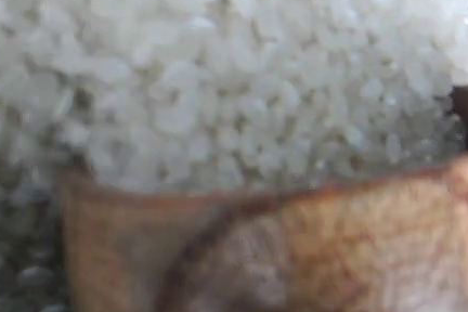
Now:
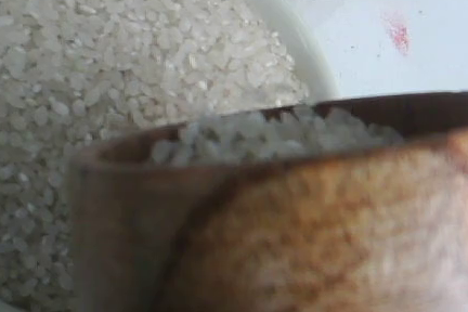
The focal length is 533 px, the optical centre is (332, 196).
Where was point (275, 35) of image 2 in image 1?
out of view
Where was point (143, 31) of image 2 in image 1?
out of view
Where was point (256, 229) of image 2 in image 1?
moved
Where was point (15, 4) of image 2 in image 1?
out of view
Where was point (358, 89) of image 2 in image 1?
out of view
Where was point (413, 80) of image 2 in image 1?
out of view
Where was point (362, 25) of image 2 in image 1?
out of view
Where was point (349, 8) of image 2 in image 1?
out of view
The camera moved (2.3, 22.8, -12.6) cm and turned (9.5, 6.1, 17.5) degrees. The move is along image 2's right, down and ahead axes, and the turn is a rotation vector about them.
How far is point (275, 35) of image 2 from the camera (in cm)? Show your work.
In image 1: out of view, so can't triangulate
Depth ≈ 17.9 cm
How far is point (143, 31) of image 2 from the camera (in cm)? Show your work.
In image 1: out of view, so can't triangulate
Depth ≈ 15.4 cm
